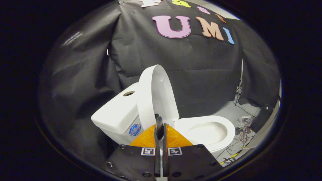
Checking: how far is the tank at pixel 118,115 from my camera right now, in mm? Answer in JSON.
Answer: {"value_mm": 165}
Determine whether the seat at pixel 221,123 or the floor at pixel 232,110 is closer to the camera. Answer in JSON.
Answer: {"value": "seat"}
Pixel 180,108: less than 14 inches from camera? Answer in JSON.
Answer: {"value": false}
